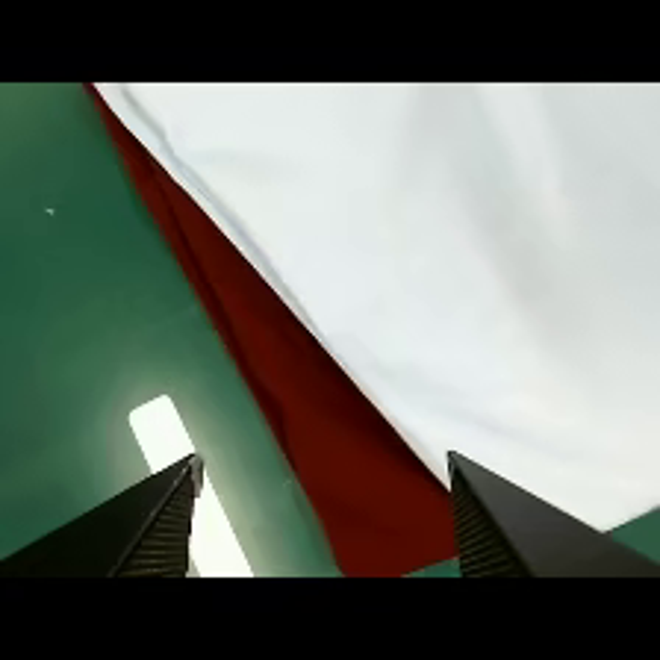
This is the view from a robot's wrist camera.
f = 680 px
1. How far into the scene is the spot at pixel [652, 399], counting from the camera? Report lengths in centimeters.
37 cm
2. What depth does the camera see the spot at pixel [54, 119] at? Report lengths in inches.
16 in
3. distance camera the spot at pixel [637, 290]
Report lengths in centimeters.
37 cm
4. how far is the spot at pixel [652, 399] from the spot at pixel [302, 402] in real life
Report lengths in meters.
0.19 m
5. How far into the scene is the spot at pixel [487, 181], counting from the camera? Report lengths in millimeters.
380 mm
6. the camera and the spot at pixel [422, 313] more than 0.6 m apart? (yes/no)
no
